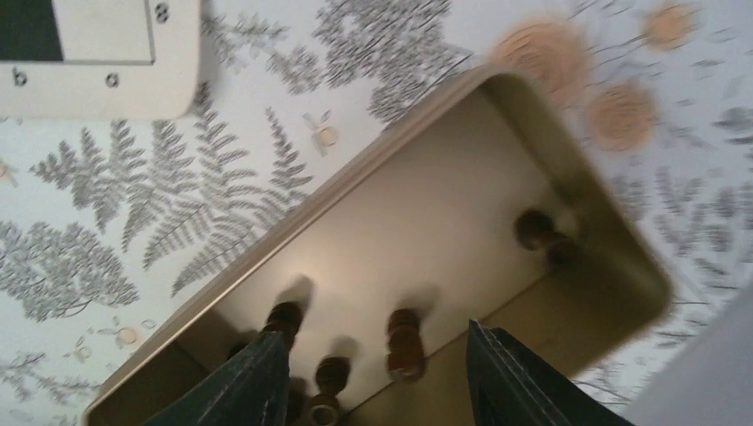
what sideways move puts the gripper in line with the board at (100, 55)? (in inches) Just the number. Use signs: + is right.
-4.7

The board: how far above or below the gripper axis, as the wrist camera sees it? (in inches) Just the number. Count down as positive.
-2.6

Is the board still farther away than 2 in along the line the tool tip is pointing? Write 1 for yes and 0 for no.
1

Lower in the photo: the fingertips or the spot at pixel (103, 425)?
the spot at pixel (103, 425)

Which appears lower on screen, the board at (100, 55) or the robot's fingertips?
the robot's fingertips

